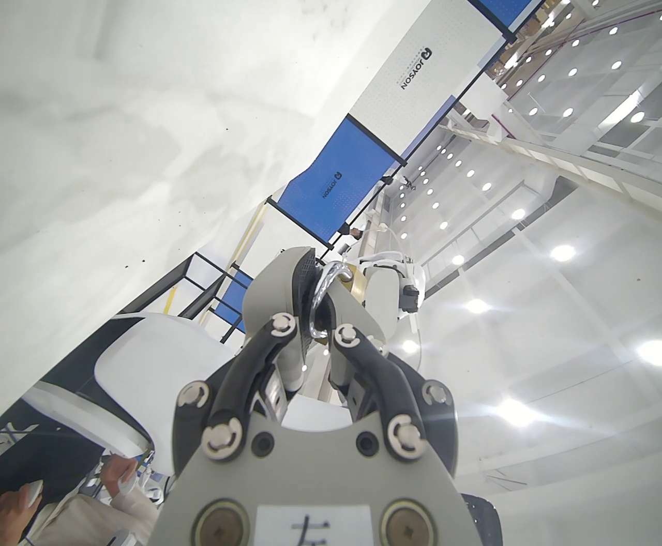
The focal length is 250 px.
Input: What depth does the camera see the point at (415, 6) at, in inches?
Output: It's 15.0 inches away.
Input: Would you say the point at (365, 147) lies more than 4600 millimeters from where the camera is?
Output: no
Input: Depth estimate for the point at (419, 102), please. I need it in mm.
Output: It's about 2421 millimeters away.
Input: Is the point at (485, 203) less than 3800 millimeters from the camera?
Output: no
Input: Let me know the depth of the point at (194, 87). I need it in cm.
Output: The depth is 12.2 centimeters.
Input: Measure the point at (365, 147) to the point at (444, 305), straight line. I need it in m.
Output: Approximately 7.589 meters.
